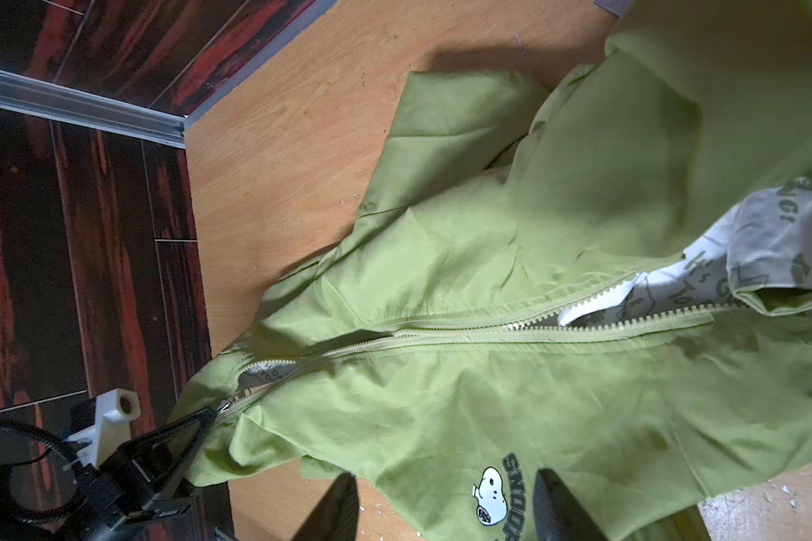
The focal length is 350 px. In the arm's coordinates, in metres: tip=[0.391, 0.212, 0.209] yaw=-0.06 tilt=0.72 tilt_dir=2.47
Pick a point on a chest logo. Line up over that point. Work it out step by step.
Chest logo: at (494, 496)
Spot straight below the gripper: (572, 367)
Error right in the picture ≈ -0.047 m
Error up in the picture ≈ -0.089 m
Picture right, in the arm's axes = (cos(yaw), sin(yaw)) = (cos(-0.06), sin(-0.06)) = (0.998, -0.060)
Picture up, in the arm's axes = (-sin(yaw), cos(yaw)) = (0.060, 0.998)
Move = error right × picture right + error up × picture up = -0.047 × (0.998, -0.060) + (-0.089) × (0.060, 0.998) = (-0.052, -0.086) m
Goal = tip + move = (0.391, 0.212) + (-0.052, -0.086) = (0.339, 0.126) m
Distance to move = √((-0.052)² + (-0.086)²) = 0.100 m
Lined up already (within 0.02 m)? 0.100 ≥ 0.02, so no
